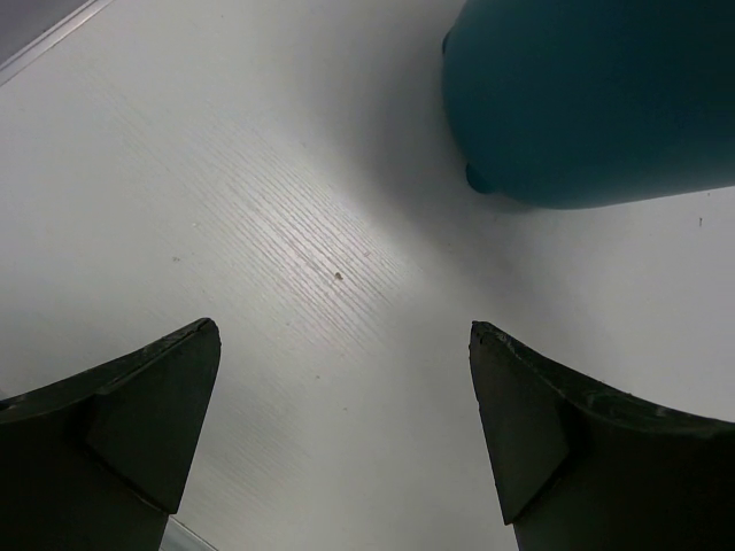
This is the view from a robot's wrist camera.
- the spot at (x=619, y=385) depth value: 43.5 cm
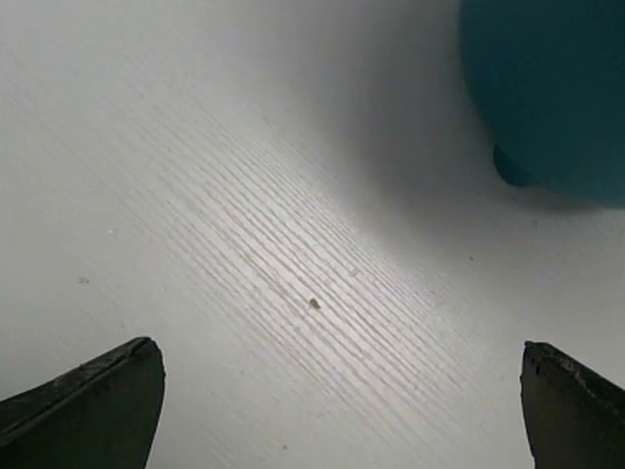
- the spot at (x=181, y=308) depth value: 34.1 cm
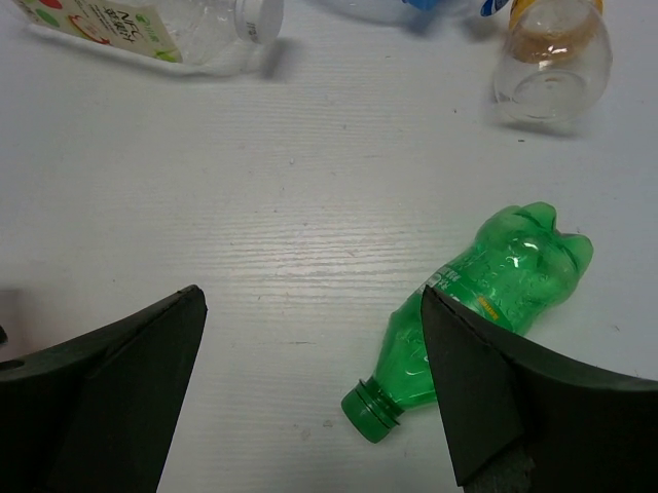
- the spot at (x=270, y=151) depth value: 29.7 cm
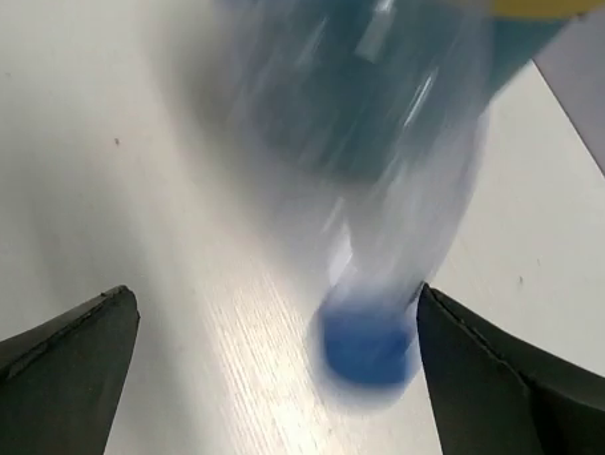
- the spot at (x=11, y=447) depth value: 8.3 cm
